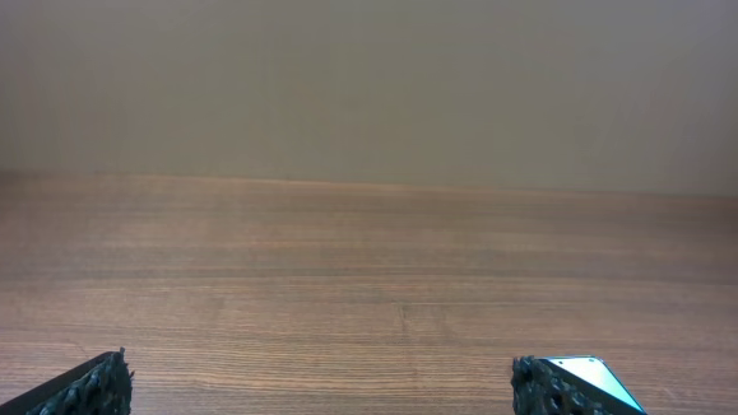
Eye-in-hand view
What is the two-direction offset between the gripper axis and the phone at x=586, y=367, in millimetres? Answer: Go 201 millimetres right and 166 millimetres down.
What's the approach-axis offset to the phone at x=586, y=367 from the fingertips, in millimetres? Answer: It's 171 millimetres.
